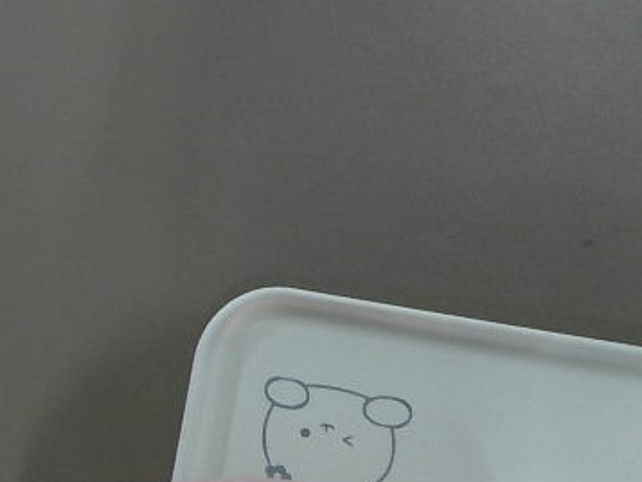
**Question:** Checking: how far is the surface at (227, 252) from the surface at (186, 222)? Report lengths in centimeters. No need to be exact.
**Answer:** 2 cm.

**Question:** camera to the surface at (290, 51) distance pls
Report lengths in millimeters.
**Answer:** 365 mm.

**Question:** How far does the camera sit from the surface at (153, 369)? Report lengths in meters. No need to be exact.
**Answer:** 0.35 m.

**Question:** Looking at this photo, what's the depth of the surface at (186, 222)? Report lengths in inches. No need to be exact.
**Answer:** 14 in.

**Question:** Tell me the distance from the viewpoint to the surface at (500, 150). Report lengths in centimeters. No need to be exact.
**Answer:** 35 cm.

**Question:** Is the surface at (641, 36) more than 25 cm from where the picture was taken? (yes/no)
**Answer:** Yes.

